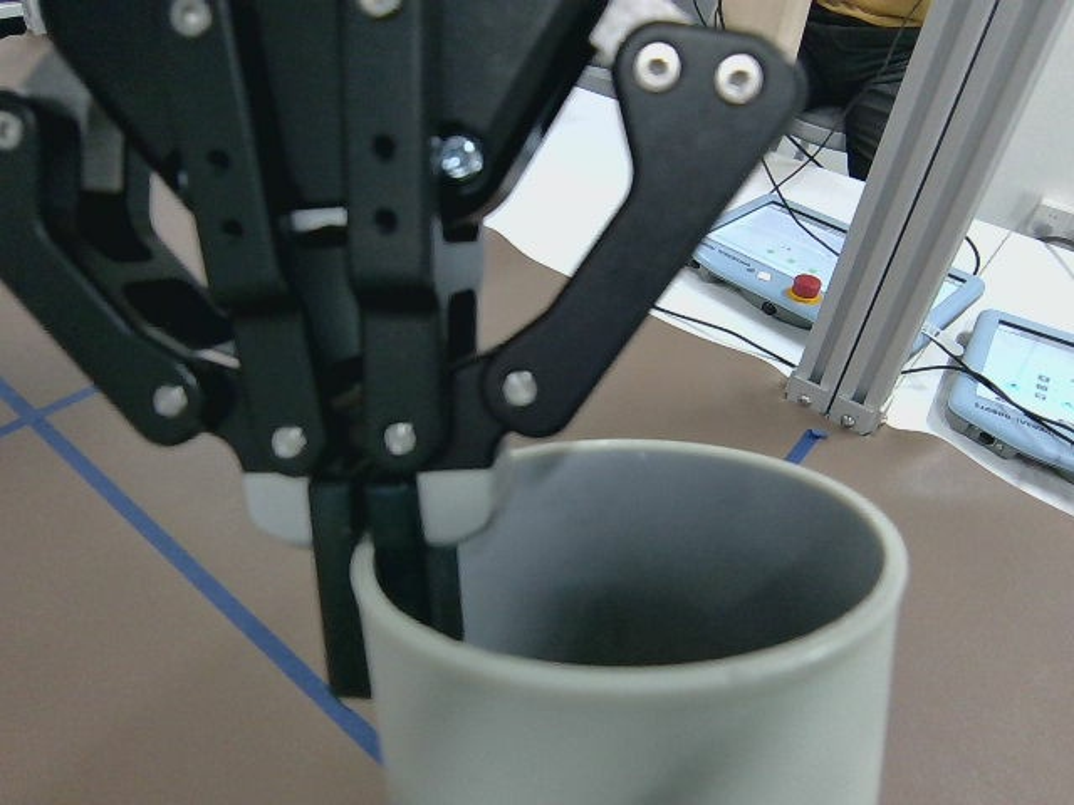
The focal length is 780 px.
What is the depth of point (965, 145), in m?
0.426
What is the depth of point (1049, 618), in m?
0.445
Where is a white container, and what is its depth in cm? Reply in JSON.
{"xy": [680, 607], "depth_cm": 17.7}
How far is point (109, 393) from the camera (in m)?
0.122
